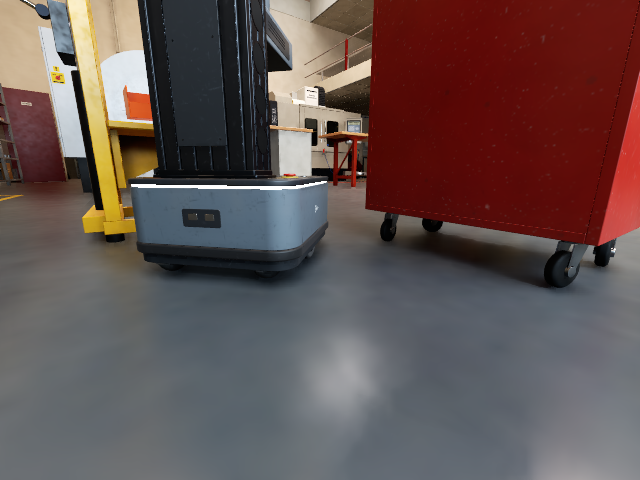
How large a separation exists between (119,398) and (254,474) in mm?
204

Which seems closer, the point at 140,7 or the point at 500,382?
the point at 500,382

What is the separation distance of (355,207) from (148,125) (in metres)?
1.447

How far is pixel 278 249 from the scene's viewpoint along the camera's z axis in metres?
0.660

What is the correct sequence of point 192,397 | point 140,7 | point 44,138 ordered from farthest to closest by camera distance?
point 44,138 > point 140,7 > point 192,397

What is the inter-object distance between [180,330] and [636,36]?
36.86 inches

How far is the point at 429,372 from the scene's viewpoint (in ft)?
1.283

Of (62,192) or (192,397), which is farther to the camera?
(62,192)

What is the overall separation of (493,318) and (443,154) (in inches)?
18.94

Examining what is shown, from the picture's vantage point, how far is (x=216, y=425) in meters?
0.308

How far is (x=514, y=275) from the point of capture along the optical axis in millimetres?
759

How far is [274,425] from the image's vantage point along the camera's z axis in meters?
0.309

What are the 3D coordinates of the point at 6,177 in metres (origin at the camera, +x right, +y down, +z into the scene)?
(-5.653, -1.127, 5.126)

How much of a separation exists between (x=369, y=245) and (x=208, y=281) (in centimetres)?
58.7

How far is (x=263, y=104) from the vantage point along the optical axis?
68.4cm

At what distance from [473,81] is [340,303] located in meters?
0.649

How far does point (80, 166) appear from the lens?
3.475m

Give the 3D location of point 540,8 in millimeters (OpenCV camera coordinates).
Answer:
(459, -482, 592)

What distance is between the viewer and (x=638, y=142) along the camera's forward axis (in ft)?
1.896

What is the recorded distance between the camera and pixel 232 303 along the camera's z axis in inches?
23.34

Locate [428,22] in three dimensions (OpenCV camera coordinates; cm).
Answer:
(30.5, -61.2, 80.0)

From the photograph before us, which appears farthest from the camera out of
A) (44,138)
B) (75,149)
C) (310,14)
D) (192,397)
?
(310,14)

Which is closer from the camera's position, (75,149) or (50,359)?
(50,359)
